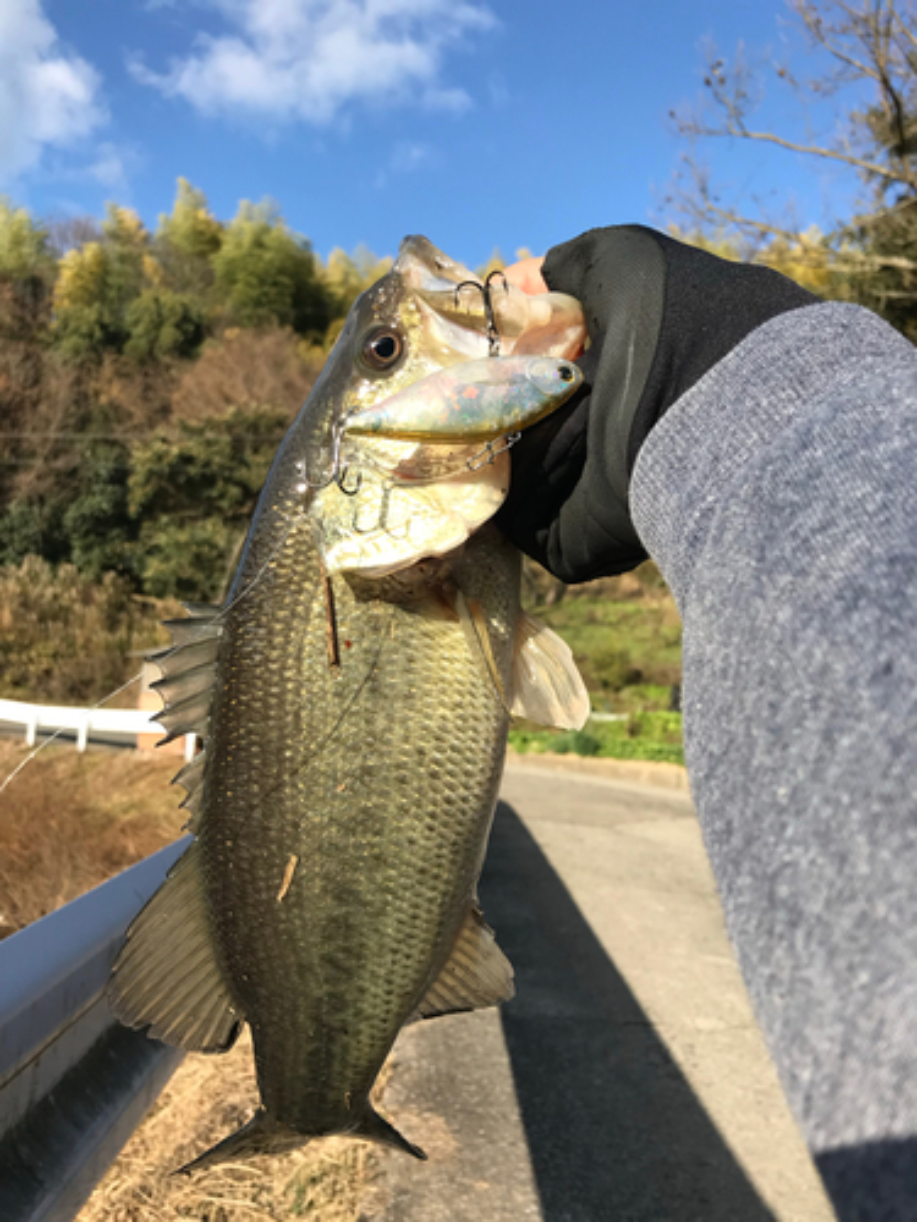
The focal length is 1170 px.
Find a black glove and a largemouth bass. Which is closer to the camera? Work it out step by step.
Black glove: pixel (627, 384), depth ≈ 33.0 cm
Largemouth bass: pixel (346, 739), depth ≈ 37.2 cm
Depths: 33.0 < 37.2
Closer to the camera: black glove
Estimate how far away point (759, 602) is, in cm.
24.8
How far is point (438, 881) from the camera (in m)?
0.380
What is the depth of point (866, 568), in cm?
23.6
